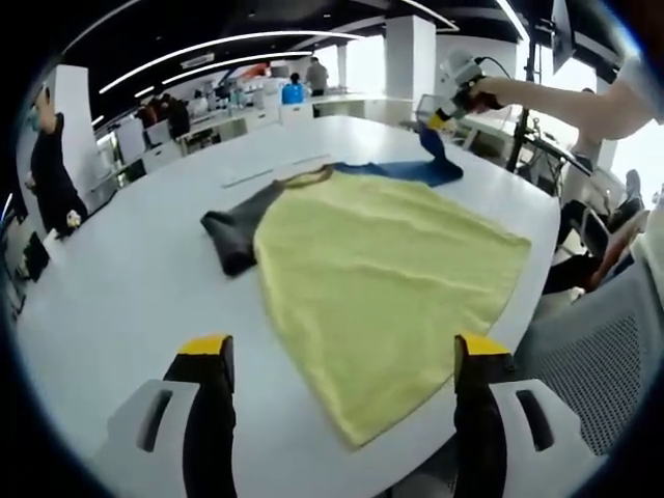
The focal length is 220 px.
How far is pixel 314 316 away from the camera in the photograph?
213 mm

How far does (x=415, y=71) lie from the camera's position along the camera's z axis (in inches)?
109.77

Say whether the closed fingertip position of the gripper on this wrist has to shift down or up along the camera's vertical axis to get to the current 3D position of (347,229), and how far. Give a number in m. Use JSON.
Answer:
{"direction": "up", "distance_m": 0.074}

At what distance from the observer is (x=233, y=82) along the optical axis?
13.152 feet

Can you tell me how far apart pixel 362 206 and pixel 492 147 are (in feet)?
8.205

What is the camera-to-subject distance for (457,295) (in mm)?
222

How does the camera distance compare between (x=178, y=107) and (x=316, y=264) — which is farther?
(x=178, y=107)

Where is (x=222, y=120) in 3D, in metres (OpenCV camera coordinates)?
(-1.262, -1.330, 1.806)

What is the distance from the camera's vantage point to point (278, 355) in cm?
18.3

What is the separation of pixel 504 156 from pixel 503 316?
2.635m

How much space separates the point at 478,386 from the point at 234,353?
0.680ft

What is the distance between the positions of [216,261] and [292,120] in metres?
2.364

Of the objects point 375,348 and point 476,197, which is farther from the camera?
point 476,197

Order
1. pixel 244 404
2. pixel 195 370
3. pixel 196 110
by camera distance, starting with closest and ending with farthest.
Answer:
pixel 195 370 → pixel 244 404 → pixel 196 110

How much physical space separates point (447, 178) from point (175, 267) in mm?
556

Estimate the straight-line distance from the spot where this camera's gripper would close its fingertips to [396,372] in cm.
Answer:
8.9

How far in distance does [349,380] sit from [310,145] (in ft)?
2.135

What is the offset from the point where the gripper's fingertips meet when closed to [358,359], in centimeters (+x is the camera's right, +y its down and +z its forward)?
(1.8, 5.1, 5.4)

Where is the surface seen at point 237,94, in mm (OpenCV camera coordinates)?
(-2499, -3620, 3903)

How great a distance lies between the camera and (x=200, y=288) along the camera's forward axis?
0.240 metres

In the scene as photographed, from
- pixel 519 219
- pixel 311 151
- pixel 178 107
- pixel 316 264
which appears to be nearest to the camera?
pixel 316 264

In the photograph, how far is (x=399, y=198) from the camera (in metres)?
0.372

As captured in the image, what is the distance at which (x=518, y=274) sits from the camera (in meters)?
0.234

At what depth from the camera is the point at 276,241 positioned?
11.76 inches

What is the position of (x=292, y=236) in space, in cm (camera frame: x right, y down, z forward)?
(-7.0, -1.5, 30.7)

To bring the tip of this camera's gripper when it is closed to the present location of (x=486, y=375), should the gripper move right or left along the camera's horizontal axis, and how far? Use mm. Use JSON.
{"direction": "right", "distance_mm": 64}

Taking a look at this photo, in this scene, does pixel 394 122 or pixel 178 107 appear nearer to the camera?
pixel 178 107
